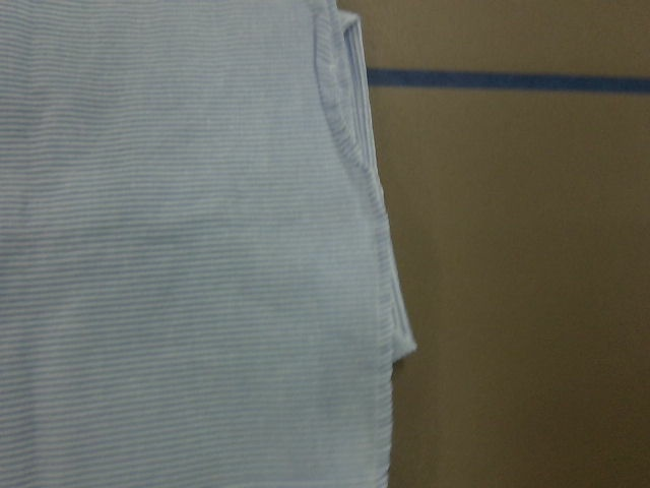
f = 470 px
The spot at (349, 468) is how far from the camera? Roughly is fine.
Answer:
approx. 19cm
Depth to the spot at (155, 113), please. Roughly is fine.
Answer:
approx. 20cm
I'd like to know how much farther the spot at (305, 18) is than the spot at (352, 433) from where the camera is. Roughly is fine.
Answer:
approx. 3cm
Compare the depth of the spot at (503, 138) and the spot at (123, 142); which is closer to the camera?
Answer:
the spot at (123, 142)
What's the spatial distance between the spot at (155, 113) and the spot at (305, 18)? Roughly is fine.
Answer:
approx. 8cm
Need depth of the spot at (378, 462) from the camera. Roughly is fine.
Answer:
approx. 19cm
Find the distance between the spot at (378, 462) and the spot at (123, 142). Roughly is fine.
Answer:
approx. 17cm
